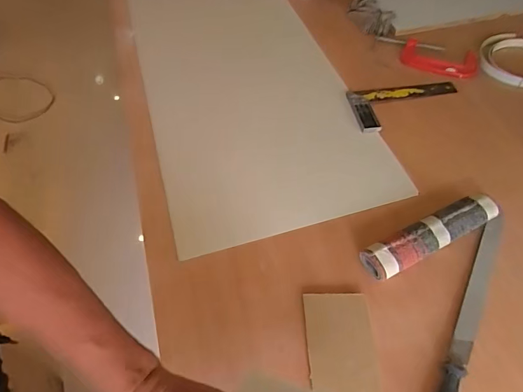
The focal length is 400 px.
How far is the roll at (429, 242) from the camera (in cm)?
66.8
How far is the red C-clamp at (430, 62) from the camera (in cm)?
99.7
